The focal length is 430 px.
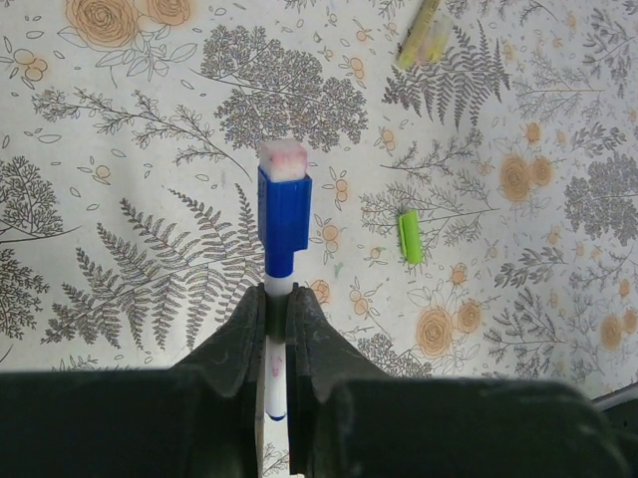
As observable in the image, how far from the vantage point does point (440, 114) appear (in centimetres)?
37.3

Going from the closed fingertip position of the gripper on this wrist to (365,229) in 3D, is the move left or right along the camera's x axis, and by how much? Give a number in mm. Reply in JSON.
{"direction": "right", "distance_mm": 47}

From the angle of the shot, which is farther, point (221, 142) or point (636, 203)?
point (636, 203)

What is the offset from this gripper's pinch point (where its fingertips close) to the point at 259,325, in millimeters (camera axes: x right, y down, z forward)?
(-2, 0, -46)

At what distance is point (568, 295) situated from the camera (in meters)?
0.454

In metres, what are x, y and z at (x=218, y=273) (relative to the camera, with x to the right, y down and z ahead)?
(-0.065, 0.022, 0.271)

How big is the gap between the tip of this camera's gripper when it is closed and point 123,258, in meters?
0.139

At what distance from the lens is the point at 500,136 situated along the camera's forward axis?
1.351 feet

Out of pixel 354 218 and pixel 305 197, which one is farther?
pixel 354 218

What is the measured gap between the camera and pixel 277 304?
0.122 meters

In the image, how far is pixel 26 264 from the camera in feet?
0.715

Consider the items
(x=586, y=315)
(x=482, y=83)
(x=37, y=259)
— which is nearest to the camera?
(x=37, y=259)

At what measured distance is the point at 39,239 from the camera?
0.726 feet

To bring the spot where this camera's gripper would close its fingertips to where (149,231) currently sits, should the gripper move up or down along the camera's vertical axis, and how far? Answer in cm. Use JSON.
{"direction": "up", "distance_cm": 2.5}

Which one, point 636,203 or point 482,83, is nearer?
point 482,83

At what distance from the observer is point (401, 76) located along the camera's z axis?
354 mm

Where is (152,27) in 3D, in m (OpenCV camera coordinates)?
(-0.103, -0.130, 0.256)

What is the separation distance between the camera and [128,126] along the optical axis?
0.810ft

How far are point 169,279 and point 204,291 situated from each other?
23 mm

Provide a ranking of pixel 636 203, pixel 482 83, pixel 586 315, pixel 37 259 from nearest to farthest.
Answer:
pixel 37 259 → pixel 482 83 → pixel 586 315 → pixel 636 203

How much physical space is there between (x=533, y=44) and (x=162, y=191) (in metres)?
0.397

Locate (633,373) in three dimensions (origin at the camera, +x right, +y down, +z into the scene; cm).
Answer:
(35.7, 15.4, 50.8)

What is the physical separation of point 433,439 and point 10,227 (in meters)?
0.253

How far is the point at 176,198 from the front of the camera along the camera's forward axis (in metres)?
0.260

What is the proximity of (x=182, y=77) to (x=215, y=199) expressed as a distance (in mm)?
80

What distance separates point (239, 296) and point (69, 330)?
0.101 meters

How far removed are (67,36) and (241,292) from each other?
182mm
